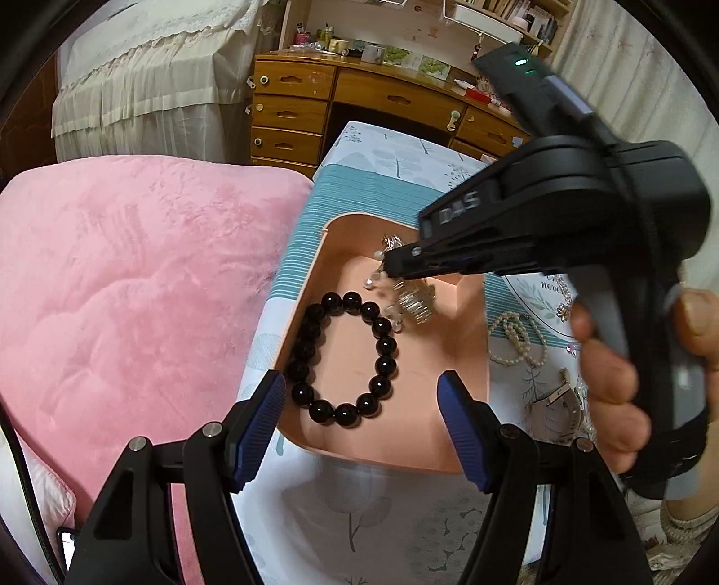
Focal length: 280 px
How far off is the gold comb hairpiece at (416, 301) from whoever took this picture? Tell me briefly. I'd say 19.5 cm.
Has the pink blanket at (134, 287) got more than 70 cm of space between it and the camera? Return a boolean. False
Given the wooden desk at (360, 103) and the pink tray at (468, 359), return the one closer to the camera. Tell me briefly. Should be the pink tray.
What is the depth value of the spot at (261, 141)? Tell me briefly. Roughly 100.5 cm.
